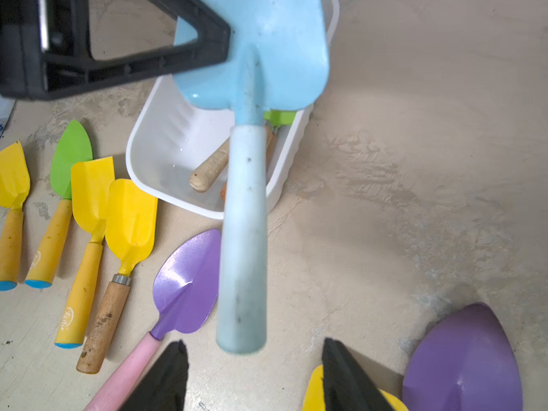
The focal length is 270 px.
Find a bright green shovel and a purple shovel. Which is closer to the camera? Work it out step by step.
Bright green shovel: pixel (73, 150), depth ≈ 37.5 cm
Purple shovel: pixel (462, 390), depth ≈ 20.2 cm
Comparison: 20.2 < 37.5
Closer to the camera: purple shovel
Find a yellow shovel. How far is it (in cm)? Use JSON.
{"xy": [92, 173], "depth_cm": 34.3}
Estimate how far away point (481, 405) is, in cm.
19.8
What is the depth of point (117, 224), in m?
0.32
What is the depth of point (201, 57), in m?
0.14
